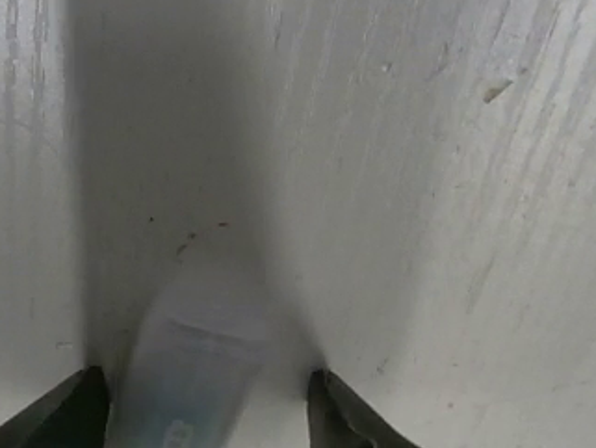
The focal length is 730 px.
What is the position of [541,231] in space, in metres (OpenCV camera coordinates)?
(0.042, 0.002, 0.132)

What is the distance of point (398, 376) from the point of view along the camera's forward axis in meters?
0.148

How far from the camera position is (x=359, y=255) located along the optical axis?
13.2 centimetres

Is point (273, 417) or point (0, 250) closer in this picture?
point (0, 250)

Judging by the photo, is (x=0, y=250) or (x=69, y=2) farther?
(x=0, y=250)

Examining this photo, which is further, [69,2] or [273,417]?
[273,417]

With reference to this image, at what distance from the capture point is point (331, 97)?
4.59 inches

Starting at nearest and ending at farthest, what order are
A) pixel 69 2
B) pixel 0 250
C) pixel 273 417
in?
pixel 69 2 → pixel 0 250 → pixel 273 417

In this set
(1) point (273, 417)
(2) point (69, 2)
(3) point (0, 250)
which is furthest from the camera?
(1) point (273, 417)

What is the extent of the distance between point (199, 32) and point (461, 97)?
0.136 ft

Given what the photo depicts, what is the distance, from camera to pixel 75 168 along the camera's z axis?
120 mm

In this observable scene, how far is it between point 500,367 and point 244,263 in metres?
0.057

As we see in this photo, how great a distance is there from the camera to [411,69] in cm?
11.5

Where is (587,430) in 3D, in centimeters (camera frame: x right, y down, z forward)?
(6.3, 4.5, 15.8)

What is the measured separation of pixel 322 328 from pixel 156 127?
0.050 metres

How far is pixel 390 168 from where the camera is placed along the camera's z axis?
124 mm

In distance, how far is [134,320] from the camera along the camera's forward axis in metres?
0.136

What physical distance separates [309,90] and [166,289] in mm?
45

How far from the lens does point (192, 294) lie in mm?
134

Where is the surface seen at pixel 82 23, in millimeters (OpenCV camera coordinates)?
(-32, -29, 108)

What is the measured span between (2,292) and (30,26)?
51mm

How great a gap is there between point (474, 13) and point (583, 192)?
3.8cm

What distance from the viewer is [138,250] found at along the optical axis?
0.422 feet
